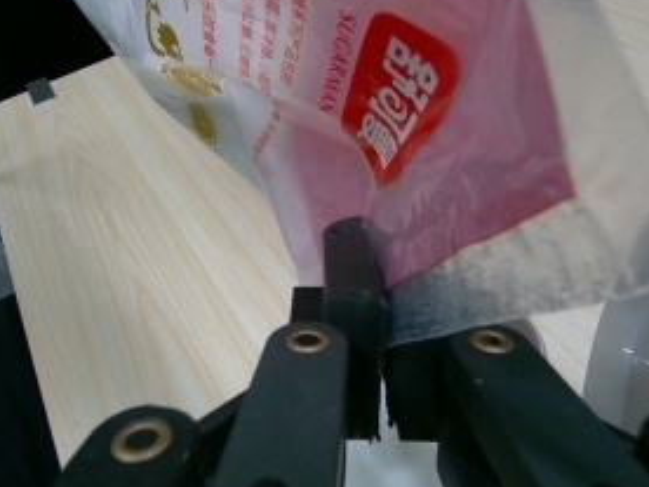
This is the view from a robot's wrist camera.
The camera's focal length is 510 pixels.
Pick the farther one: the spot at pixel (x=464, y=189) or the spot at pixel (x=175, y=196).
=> the spot at pixel (x=175, y=196)
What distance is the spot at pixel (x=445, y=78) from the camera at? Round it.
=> 8 cm
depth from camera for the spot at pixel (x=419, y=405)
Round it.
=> 8 cm
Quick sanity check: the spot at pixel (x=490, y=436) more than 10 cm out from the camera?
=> no
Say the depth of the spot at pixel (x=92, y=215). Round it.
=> 36 cm
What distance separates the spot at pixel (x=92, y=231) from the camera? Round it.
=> 35 cm
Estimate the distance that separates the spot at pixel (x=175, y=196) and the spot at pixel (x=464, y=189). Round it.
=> 31 cm
